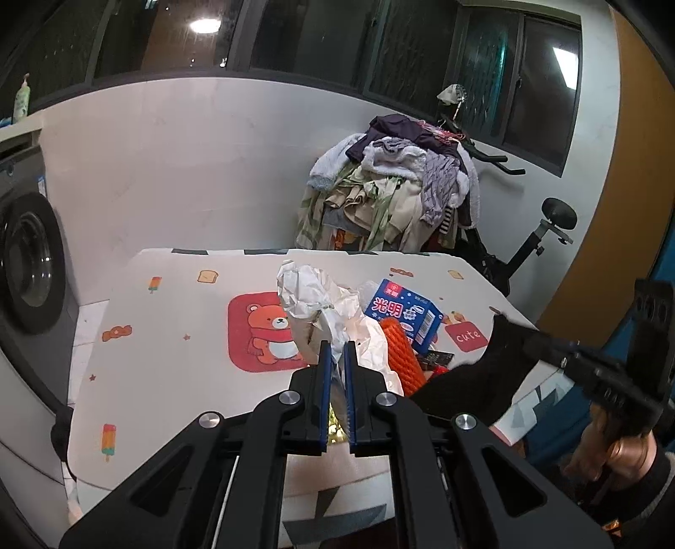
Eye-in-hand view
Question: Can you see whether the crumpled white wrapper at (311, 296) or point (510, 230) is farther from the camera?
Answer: point (510, 230)

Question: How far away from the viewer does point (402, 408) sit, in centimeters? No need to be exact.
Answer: 7cm

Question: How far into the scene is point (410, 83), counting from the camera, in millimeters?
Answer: 1390mm

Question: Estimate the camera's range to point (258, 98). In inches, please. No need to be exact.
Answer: 34in

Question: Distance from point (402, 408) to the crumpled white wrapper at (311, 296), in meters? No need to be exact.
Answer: 0.08m

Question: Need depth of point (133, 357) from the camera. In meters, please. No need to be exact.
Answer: 0.29m

